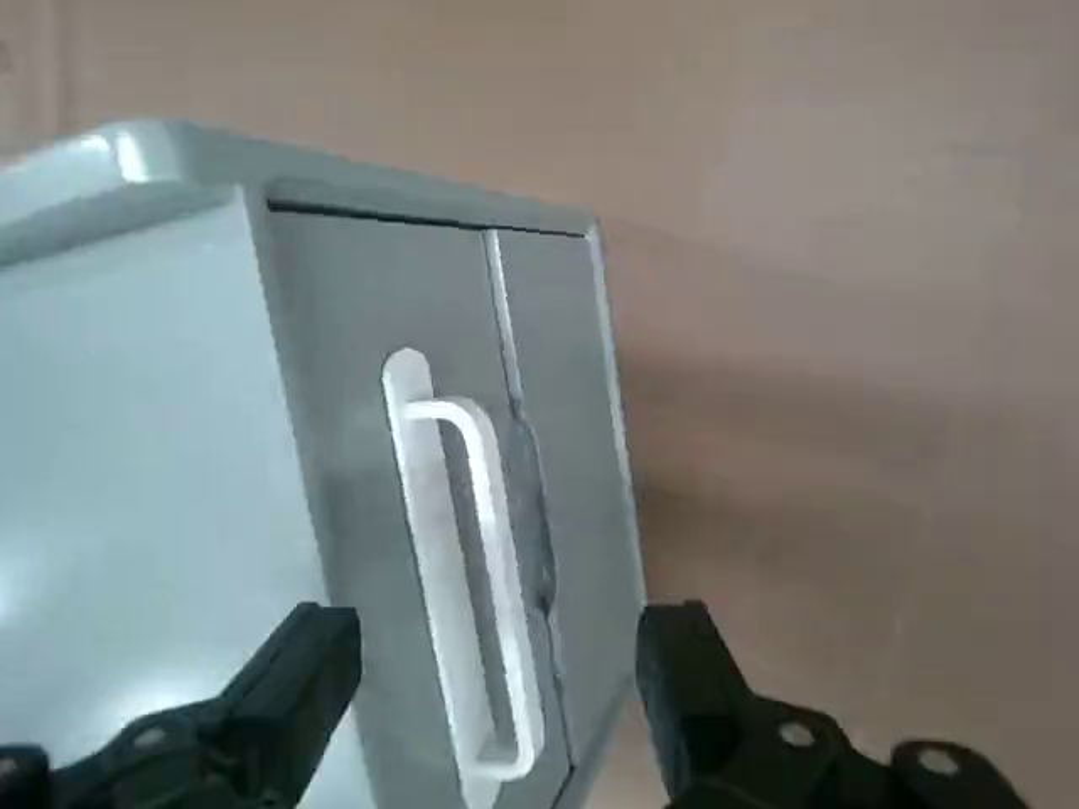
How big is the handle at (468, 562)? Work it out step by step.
True size ≈ 16.3 cm
Edges: (437, 397), (509, 778)
Size in the image = √((509 - 437)² + (778 - 397)²) = 388 px
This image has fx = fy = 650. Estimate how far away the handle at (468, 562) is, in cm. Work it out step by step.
Distance from the camera = focal length · true size / size in the image = 650 · 16.3 / 388 = 27.3 cm
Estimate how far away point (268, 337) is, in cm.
19.5
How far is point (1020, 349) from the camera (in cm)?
39.5
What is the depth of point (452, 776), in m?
0.267
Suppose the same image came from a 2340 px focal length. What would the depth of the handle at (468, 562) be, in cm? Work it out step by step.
Distance from the camera = focal length · true size / size in the image = 2340 · 16.3 / 388 = 98.3 cm
